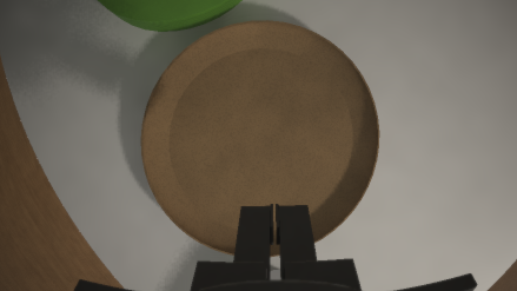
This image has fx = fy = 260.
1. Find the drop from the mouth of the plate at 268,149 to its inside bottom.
1.1 cm.
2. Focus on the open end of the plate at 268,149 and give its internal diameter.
15.0 cm.
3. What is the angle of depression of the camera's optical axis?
77°.
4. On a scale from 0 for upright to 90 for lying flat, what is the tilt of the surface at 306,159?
90°.
